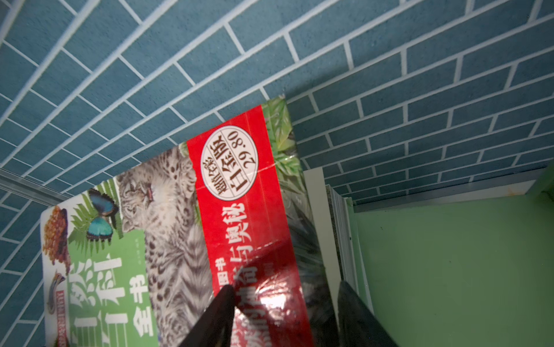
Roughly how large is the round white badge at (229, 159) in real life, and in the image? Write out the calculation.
True size ≈ 3.7 cm
Edge pixels: (229, 125), (229, 200)
Size in the image = 200 - 125 = 75 px
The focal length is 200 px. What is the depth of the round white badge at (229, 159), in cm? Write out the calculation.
Distance from the camera = focal length · true size / size in the image = 200 · 3.7 / 75 = 9.9 cm
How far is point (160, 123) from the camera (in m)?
0.355
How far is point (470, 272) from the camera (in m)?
0.158
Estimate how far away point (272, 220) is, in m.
0.090
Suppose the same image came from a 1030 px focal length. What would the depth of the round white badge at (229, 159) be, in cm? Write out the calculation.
Distance from the camera = focal length · true size / size in the image = 1030 · 3.7 / 75 = 50.8 cm
